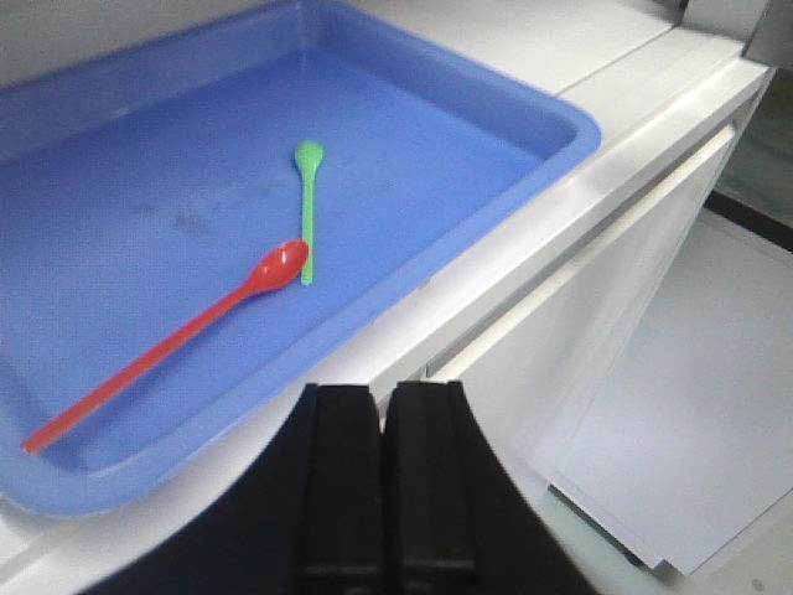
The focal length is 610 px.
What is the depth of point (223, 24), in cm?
42.1
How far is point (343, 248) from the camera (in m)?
0.311
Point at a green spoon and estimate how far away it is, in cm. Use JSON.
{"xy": [310, 154], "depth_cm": 35.5}
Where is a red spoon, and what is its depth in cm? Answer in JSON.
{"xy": [279, 267], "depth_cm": 28.4}
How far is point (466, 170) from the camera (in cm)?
36.2
